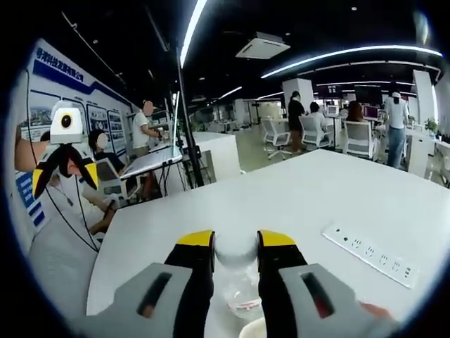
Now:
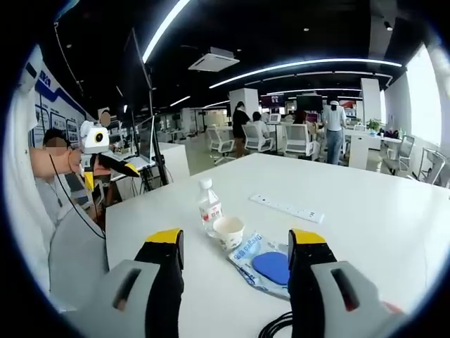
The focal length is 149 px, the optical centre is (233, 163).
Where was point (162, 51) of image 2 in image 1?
[204, 38]
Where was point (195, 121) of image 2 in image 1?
[249, 112]
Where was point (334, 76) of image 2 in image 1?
[387, 66]
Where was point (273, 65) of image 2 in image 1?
[325, 52]
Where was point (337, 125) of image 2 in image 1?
[399, 122]
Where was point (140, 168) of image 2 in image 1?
[160, 164]
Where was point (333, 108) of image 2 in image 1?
[396, 101]
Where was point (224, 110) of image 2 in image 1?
[278, 102]
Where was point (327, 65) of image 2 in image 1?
[380, 53]
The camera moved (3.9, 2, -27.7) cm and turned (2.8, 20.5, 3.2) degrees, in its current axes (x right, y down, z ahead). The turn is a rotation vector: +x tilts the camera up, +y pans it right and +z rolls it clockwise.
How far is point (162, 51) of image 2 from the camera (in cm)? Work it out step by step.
Match in image 1: (204, 38)
Lens distortion: too large to triangulate
Estimated depth ~ 219.4 cm
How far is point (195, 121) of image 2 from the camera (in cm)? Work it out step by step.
Match in image 1: (249, 112)
Lens distortion: small
Without the rotation = (249, 112) rotated by (-2.8, -20.5, -3.2) degrees = (192, 119)
Parallax in x = 192 - 195 = -3 px, too small to triangulate
Estimated depth ~ 538.4 cm
